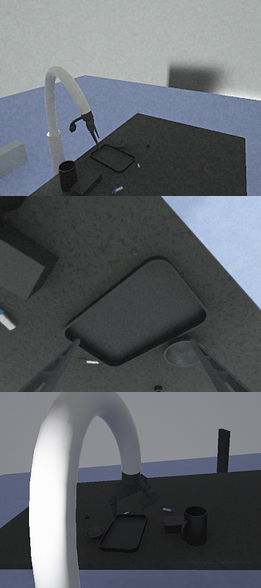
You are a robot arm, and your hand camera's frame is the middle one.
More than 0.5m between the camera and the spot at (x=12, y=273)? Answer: nope
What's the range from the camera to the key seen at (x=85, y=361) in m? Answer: I'd say 0.337m.
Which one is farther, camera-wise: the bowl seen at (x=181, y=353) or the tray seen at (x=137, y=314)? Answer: The bowl is more distant.
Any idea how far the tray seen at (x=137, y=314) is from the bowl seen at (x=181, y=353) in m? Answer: It's about 0.133m.
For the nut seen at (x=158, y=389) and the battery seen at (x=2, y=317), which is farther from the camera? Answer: The farther one is the nut.
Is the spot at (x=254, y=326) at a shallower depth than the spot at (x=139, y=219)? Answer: nope
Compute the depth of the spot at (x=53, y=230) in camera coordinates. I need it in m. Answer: About 0.186m from the camera.
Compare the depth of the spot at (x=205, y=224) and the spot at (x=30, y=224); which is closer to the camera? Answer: The spot at (x=30, y=224) is in front.
